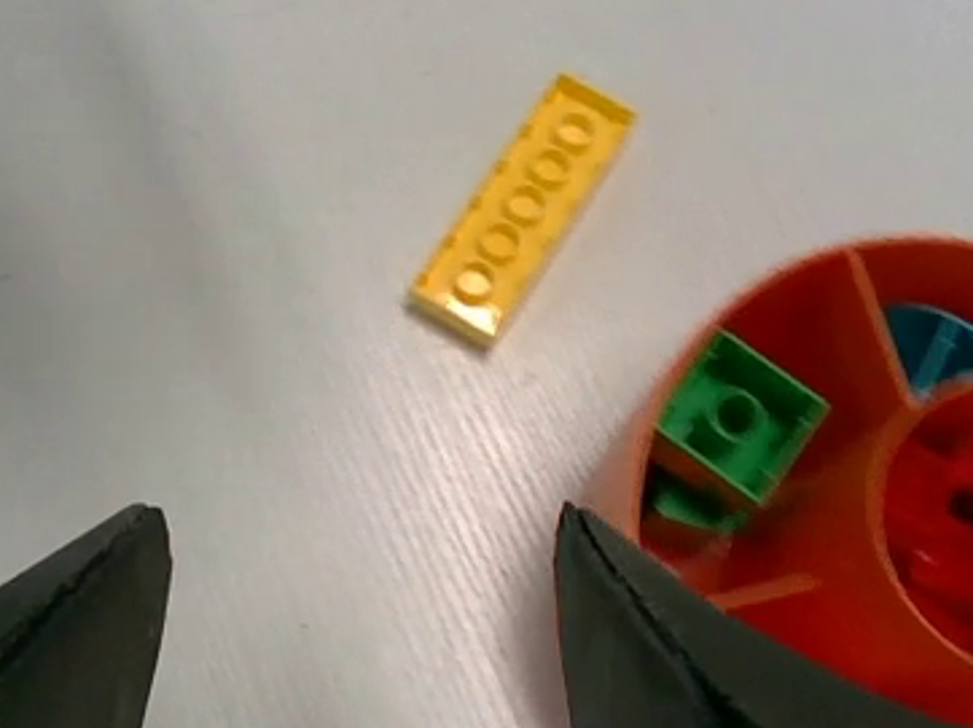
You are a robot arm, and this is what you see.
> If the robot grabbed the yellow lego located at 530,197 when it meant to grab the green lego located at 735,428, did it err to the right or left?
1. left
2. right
1
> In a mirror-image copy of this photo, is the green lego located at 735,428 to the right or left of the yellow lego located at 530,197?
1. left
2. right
1
